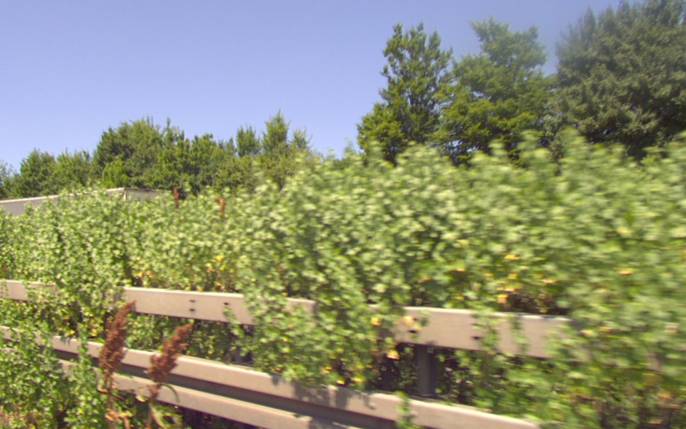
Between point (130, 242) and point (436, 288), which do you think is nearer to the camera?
point (436, 288)

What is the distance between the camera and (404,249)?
9.46 ft

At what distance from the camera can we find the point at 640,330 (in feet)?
7.41

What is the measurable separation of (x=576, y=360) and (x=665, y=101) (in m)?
24.2

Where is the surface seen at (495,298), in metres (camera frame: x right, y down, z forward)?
(0.71, 0.39, 2.91)

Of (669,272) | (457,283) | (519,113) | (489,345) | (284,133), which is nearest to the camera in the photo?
(669,272)

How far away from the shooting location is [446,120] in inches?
1120

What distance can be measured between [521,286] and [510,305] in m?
0.10

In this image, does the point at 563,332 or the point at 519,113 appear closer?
the point at 563,332

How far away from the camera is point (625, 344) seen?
222 centimetres

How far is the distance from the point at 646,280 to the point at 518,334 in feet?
1.66

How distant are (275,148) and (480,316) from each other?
35.1m

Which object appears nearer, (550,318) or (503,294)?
(550,318)

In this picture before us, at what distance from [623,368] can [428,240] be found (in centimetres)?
100

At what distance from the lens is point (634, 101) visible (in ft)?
79.6

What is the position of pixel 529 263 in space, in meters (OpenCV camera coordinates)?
(0.84, 0.22, 2.82)

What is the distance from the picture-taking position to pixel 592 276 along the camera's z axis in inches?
103

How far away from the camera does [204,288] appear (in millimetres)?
3985

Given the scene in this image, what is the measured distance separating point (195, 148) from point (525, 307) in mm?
39770

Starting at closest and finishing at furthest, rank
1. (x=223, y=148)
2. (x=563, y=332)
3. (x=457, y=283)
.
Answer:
(x=563, y=332) < (x=457, y=283) < (x=223, y=148)

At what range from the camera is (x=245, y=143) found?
4001cm

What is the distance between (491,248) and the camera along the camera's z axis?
2882mm

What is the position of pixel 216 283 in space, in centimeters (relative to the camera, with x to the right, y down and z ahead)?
(-106, 55, 479)
